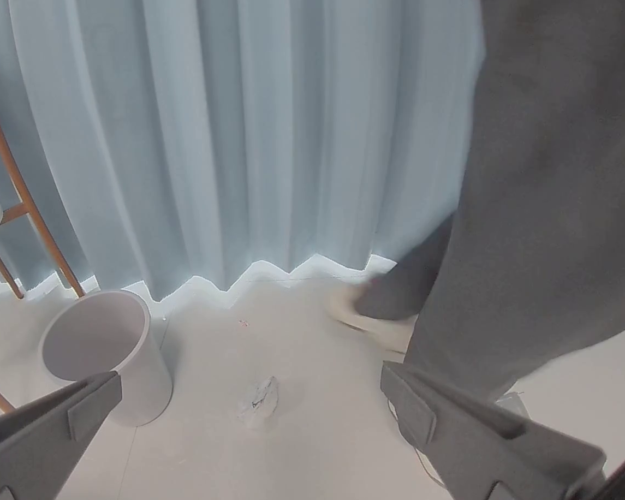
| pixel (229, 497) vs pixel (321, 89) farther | pixel (321, 89) |
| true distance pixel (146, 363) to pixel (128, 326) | 5.7 inches |
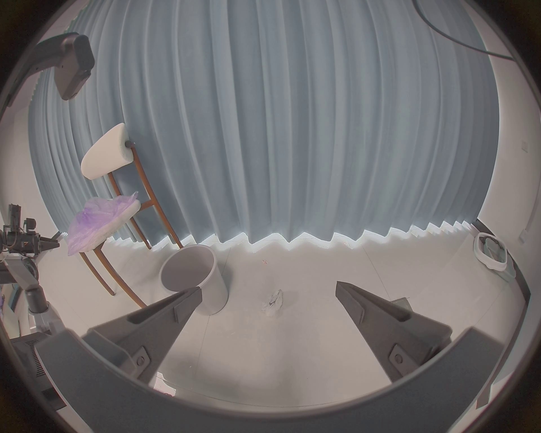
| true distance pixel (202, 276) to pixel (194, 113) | 28.0 inches |
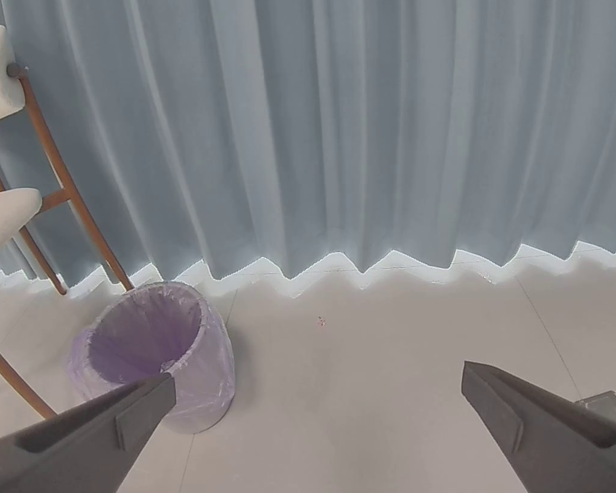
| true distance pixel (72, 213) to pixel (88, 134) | 11.2 inches |
